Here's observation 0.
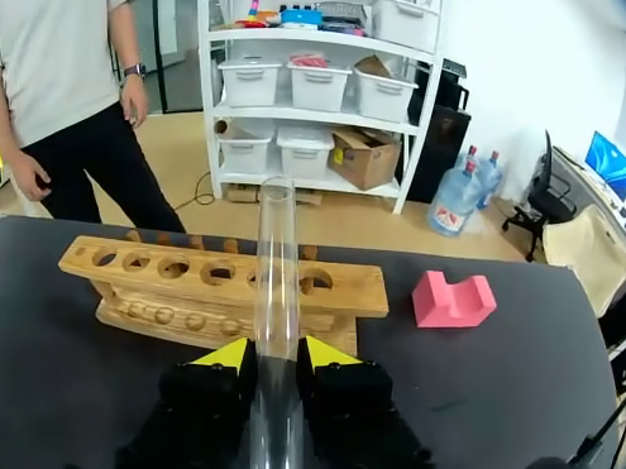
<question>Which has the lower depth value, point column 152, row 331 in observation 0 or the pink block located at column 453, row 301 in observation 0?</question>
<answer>point column 152, row 331 in observation 0</answer>
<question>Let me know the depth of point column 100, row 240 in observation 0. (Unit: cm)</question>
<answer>16.0</answer>
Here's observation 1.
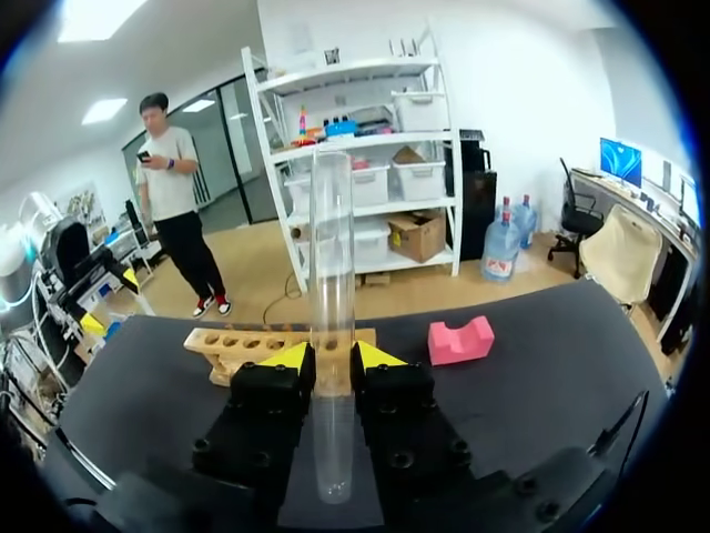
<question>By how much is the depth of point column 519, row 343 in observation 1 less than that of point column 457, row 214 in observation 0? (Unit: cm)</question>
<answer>119.5</answer>
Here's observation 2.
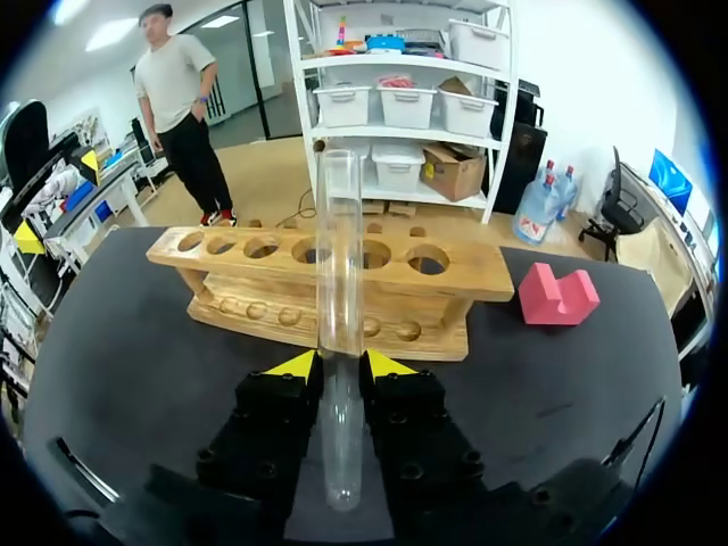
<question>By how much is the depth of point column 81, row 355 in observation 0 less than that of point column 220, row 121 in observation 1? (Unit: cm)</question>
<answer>253.6</answer>
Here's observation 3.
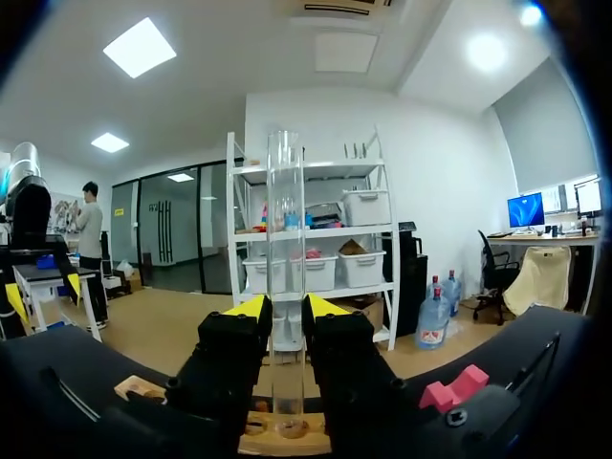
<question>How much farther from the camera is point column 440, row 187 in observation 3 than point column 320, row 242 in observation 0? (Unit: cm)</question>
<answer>30.2</answer>
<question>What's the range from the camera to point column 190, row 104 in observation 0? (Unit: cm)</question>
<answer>278.4</answer>
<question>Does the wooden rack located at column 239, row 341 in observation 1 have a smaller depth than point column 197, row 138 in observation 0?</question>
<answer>Yep</answer>
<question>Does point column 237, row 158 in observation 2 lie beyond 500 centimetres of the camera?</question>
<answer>Nope</answer>
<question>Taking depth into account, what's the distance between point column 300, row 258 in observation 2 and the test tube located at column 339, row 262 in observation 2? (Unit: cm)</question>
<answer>3.0</answer>
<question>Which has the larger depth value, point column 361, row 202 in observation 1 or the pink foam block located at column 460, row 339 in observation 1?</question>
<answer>point column 361, row 202 in observation 1</answer>
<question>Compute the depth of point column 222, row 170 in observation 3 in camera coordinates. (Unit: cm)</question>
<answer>325.0</answer>
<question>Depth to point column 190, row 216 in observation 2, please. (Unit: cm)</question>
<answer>182.2</answer>
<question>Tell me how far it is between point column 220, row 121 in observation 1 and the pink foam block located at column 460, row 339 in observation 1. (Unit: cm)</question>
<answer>375.7</answer>
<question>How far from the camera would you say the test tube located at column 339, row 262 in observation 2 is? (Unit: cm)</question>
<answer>10.7</answer>
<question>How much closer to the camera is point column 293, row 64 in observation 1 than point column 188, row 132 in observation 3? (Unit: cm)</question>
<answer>171.3</answer>
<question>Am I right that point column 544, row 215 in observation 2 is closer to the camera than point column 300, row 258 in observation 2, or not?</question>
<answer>Nope</answer>
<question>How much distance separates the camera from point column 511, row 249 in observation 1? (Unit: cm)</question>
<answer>124.1</answer>
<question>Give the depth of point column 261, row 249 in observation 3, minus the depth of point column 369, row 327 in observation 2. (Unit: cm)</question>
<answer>162.9</answer>
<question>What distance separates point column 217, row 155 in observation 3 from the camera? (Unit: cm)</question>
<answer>325.7</answer>
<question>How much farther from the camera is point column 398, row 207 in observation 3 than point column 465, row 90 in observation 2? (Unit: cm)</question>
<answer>75.8</answer>
